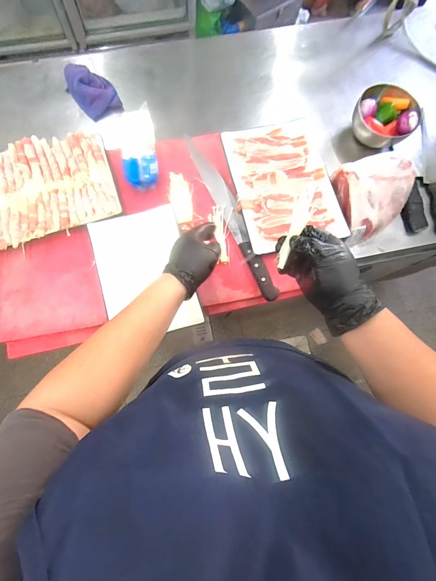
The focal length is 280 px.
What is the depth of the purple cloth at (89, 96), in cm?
70.0
